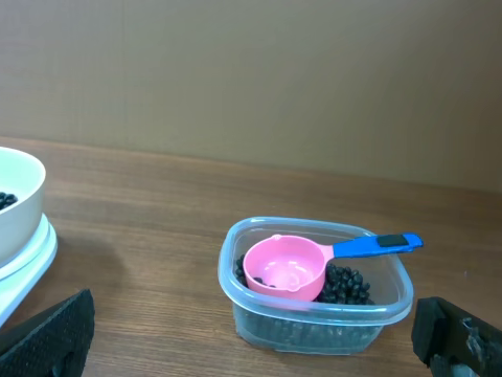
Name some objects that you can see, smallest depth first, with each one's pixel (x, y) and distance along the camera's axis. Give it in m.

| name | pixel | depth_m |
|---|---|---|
| clear plastic container | [281, 325] | 0.263 |
| pink measuring cup | [278, 265] | 0.320 |

